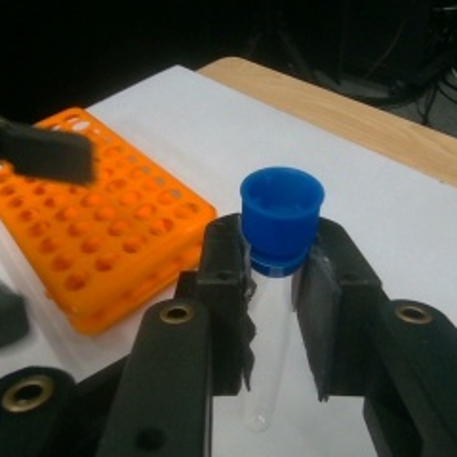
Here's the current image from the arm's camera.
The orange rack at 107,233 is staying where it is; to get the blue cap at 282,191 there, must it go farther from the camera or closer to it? farther
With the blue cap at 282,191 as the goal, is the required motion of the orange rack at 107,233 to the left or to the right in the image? right
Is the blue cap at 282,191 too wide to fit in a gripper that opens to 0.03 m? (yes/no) no
